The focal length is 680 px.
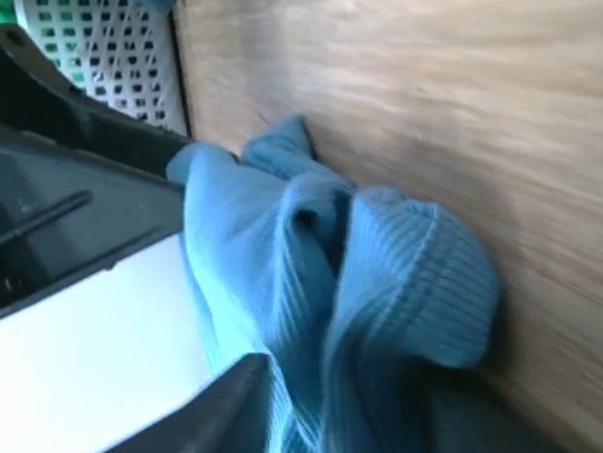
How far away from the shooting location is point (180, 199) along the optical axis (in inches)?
8.72

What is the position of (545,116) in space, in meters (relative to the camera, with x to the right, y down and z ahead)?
(0.036, -0.016, 0.099)

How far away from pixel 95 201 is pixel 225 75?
0.150 meters

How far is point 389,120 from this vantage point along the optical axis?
157 millimetres

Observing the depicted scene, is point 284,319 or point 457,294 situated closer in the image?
point 457,294

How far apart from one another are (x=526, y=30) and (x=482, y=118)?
1.9 cm

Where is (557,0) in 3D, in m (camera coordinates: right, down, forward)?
(0.035, -0.031, 0.093)

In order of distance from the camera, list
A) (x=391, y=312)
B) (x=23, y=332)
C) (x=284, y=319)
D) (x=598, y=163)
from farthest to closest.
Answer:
(x=23, y=332) → (x=284, y=319) → (x=391, y=312) → (x=598, y=163)

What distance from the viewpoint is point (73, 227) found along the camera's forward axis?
0.768 feet

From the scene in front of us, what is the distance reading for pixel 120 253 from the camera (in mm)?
231

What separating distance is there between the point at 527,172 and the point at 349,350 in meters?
0.043

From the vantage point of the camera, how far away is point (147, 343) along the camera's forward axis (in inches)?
35.49

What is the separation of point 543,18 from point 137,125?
19.9 cm

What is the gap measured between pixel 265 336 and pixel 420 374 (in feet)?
0.109

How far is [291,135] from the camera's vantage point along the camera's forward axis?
0.734 ft

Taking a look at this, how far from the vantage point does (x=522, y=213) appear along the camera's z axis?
0.355 ft

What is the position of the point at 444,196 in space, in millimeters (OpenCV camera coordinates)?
(29, -6, 135)

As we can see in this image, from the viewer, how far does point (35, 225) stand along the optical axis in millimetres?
234

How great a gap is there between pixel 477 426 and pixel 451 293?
0.075 feet

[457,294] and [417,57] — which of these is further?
[417,57]

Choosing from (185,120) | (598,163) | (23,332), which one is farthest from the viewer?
(23,332)

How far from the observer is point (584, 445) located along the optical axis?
0.324 feet
